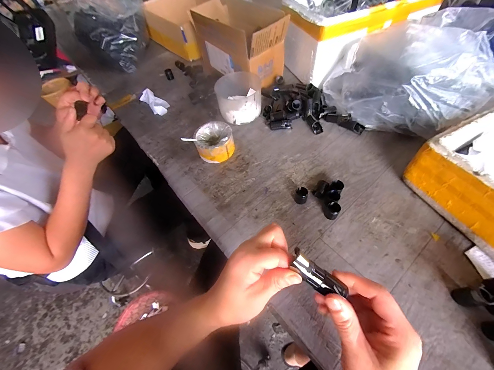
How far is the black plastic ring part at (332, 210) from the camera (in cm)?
37.7
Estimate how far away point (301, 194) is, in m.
0.390
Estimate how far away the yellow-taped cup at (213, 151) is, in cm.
48.4
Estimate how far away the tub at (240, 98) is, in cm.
55.0
